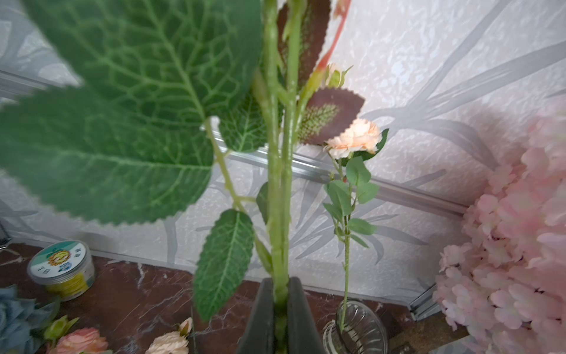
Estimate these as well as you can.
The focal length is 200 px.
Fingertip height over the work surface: 46.7 centimeters
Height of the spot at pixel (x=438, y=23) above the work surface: 63.3 centimeters
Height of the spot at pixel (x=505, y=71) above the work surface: 61.6 centimeters
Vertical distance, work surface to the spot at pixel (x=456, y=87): 57.5 centimeters
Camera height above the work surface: 55.8 centimeters
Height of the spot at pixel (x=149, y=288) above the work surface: 0.0 centimeters
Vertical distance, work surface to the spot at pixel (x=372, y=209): 30.8 centimeters
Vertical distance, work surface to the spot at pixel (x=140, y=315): 0.0 centimeters
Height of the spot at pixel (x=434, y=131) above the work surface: 50.4 centimeters
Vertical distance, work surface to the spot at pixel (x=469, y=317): 29.2 centimeters
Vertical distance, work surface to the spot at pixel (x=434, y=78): 57.5 centimeters
